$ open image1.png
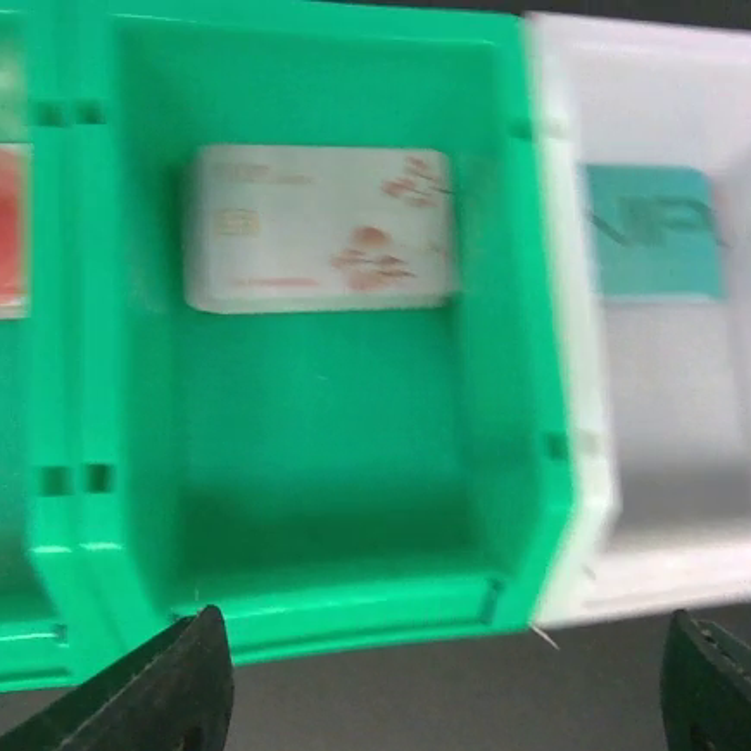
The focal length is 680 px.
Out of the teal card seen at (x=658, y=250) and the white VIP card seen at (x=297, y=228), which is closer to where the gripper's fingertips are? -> white VIP card
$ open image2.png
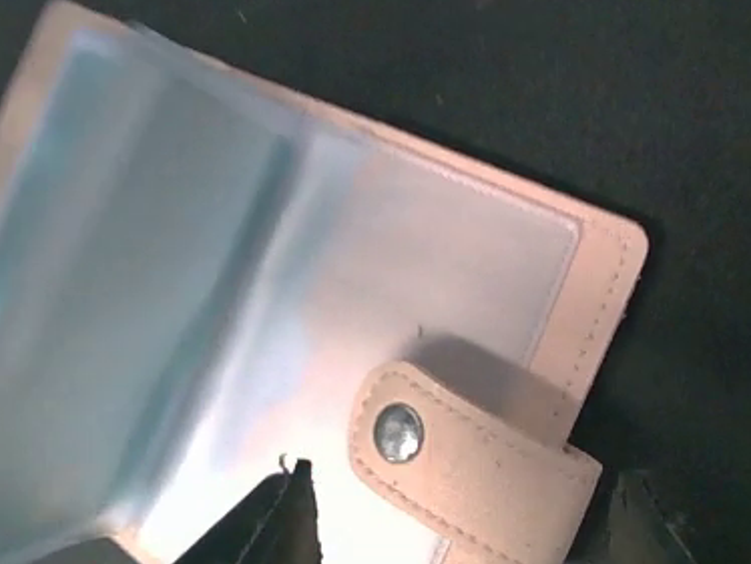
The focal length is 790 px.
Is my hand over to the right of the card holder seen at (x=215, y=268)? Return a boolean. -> True
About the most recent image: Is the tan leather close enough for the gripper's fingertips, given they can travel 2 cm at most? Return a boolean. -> False
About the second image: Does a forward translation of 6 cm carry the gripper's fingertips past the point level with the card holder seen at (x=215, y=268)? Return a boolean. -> False
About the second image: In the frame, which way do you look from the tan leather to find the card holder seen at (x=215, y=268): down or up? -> up
